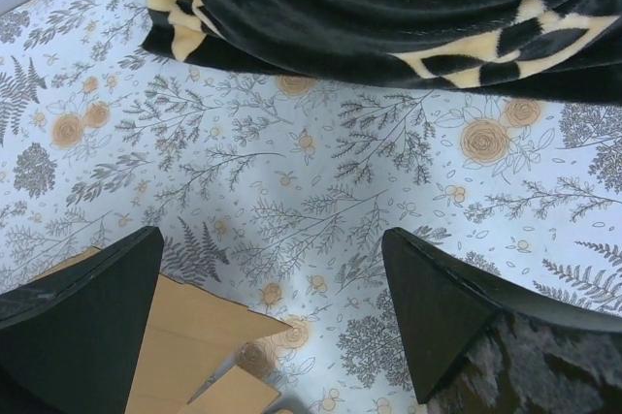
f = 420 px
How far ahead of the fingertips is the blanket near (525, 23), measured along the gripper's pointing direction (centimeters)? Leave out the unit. 19.1
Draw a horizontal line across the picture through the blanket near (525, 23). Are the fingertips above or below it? below
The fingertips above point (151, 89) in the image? no
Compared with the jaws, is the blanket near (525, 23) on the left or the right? right
